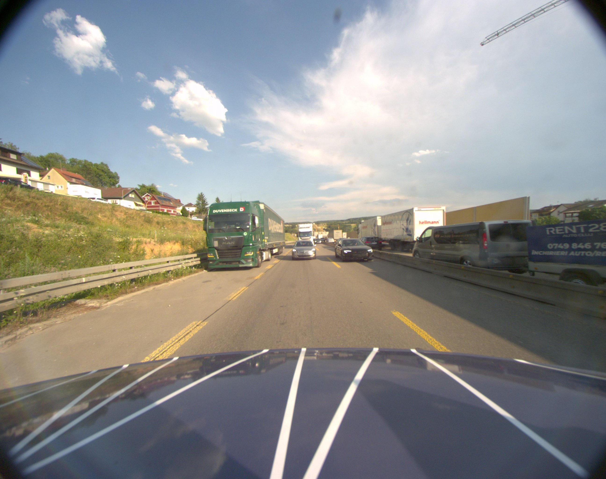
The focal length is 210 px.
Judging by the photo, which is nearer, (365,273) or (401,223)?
(365,273)

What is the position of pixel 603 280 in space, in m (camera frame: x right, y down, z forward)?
(6.12, 0.78, 4.35)

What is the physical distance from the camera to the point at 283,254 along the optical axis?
74.9ft

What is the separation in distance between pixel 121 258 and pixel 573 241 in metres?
16.5

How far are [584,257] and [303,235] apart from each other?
31252 mm

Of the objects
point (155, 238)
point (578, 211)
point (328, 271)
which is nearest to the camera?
point (328, 271)

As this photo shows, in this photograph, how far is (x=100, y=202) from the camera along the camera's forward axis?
120 feet

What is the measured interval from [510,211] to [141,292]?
84.2ft

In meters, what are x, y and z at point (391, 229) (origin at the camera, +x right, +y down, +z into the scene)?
(8.86, -1.23, 21.62)

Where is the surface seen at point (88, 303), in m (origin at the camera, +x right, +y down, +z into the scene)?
(-5.90, 1.68, 5.83)

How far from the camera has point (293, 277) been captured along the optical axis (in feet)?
30.7

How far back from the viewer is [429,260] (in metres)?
9.97

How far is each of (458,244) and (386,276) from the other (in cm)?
299

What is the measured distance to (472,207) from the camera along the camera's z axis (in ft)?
72.5

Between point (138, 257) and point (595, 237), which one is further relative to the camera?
point (138, 257)

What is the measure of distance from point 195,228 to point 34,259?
60207mm

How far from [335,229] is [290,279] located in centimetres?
5755

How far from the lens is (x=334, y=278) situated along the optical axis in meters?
8.72

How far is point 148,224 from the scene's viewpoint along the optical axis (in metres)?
39.6

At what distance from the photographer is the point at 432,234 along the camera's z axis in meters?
9.78

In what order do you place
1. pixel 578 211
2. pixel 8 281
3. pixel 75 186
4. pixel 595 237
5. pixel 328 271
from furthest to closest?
1. pixel 578 211
2. pixel 75 186
3. pixel 328 271
4. pixel 8 281
5. pixel 595 237

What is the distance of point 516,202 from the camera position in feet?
57.3

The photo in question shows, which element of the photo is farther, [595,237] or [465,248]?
[465,248]
